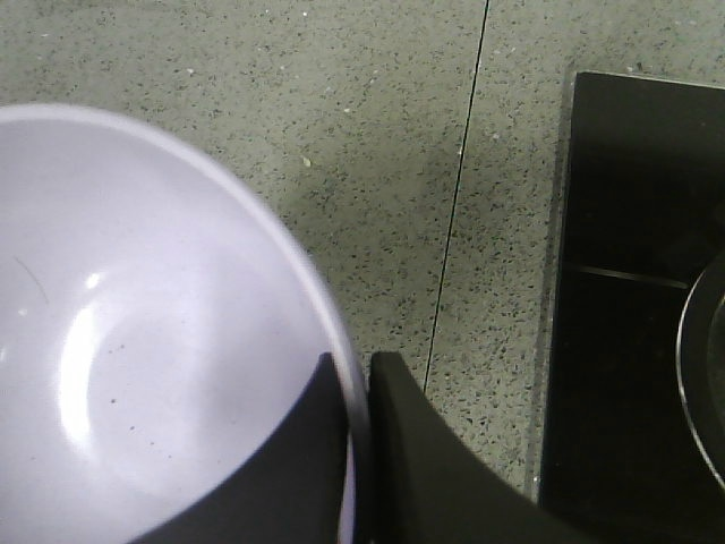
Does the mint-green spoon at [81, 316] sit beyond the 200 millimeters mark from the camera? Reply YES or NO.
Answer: Can't see any mint-green spoon.
